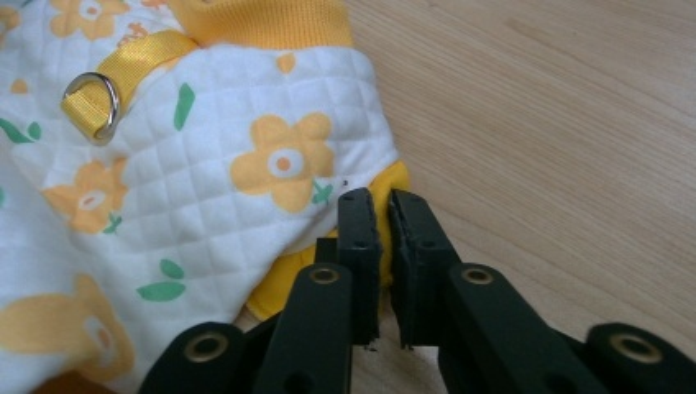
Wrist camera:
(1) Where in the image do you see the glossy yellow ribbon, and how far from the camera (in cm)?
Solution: column 137, row 56, 12 cm
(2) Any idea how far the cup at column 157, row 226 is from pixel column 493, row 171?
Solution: No cup in this image
